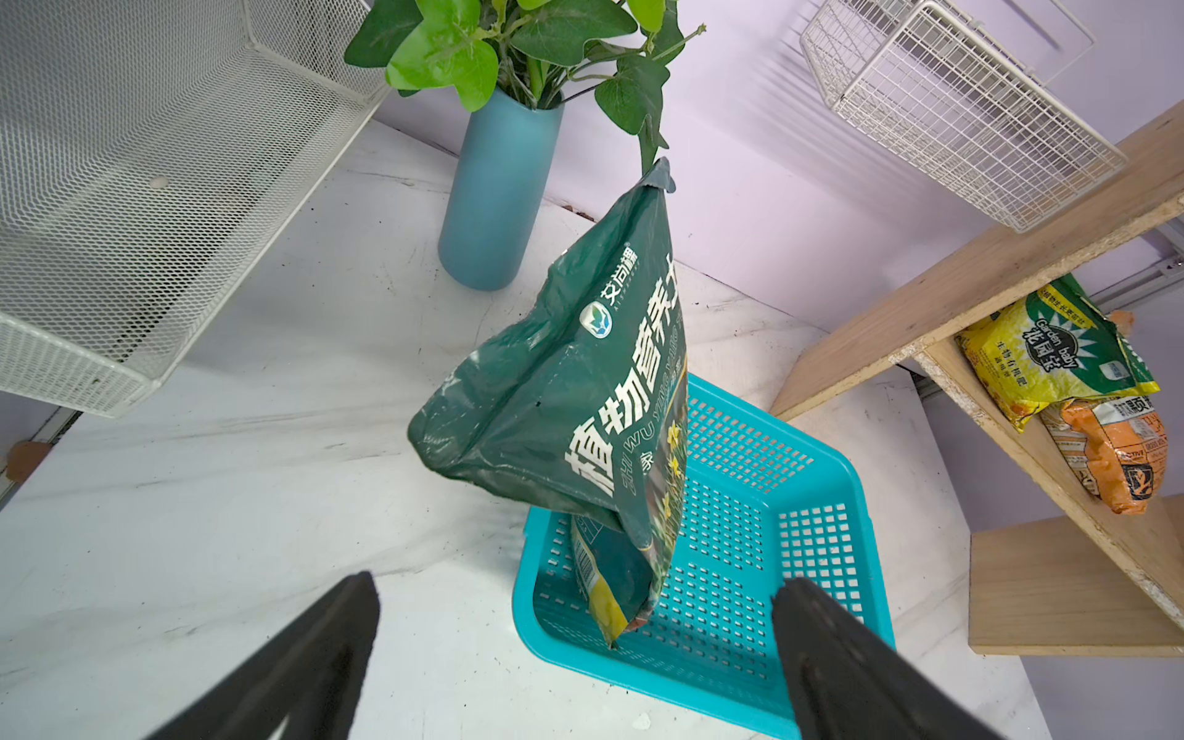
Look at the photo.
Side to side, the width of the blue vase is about 8.5 cm.
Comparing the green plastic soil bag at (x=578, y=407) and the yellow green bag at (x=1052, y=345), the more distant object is the yellow green bag.
